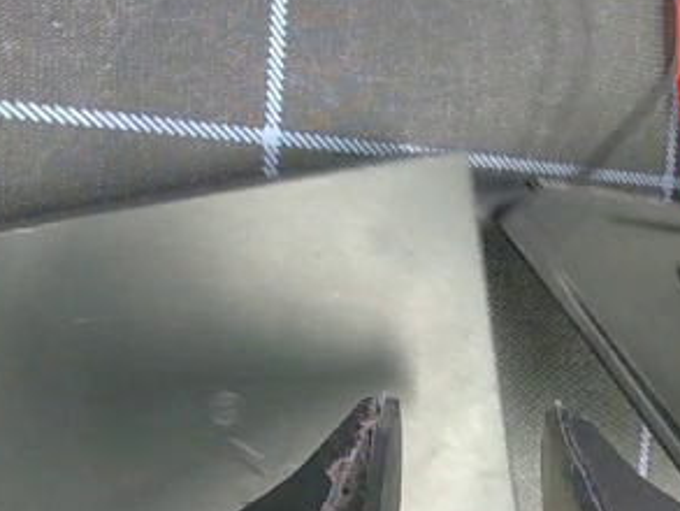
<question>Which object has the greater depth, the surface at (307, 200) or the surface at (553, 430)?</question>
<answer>surface at (307, 200)</answer>
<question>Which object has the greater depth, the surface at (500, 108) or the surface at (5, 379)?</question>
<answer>surface at (500, 108)</answer>
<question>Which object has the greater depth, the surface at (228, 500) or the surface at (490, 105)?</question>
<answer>surface at (490, 105)</answer>
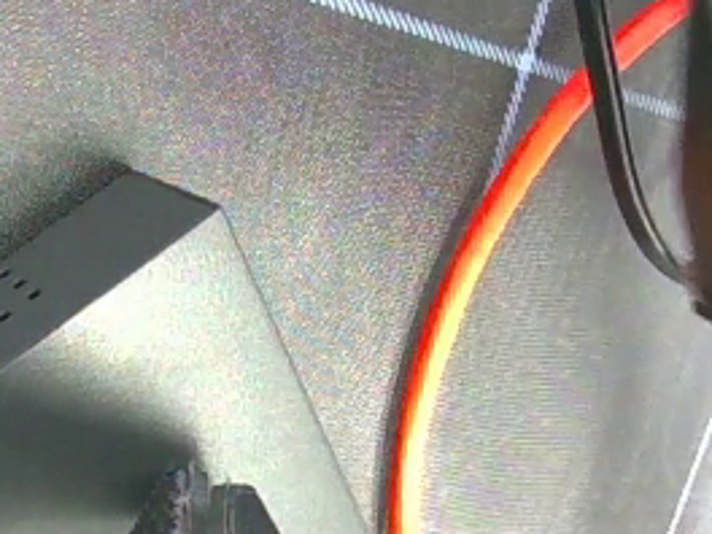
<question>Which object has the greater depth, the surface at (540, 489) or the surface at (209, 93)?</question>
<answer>surface at (540, 489)</answer>
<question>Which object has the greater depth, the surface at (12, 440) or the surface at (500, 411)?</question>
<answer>surface at (500, 411)</answer>
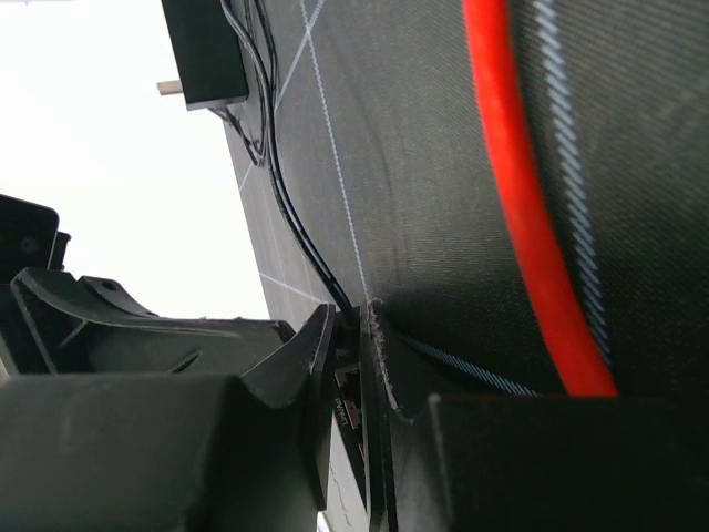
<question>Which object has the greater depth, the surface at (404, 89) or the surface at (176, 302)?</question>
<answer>surface at (176, 302)</answer>
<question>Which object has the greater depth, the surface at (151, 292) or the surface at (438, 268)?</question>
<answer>surface at (151, 292)</answer>
